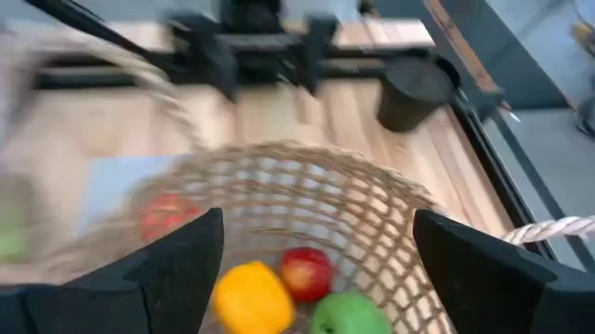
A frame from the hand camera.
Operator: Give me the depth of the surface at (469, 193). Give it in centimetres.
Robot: 46.1
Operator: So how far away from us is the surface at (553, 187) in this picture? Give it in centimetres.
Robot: 148.1
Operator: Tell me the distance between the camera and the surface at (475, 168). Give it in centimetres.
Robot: 48.9
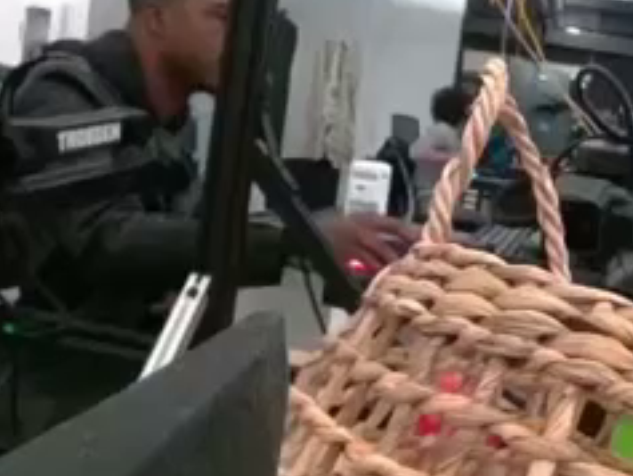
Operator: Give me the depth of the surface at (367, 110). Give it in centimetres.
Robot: 561.6
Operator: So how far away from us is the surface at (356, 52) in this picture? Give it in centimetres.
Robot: 562.1
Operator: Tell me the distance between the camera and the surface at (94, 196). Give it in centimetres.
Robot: 96.4
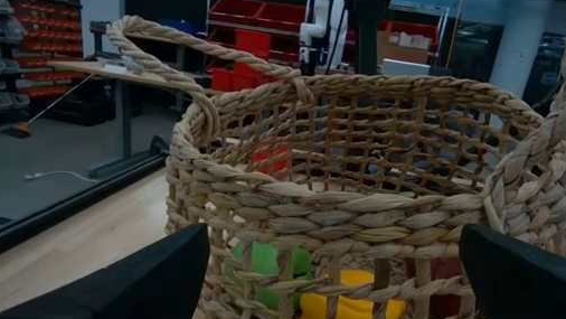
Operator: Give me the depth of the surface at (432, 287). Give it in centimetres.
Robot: 15.9
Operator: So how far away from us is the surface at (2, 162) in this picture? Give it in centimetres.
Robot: 310.6
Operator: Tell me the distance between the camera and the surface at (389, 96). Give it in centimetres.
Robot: 36.8
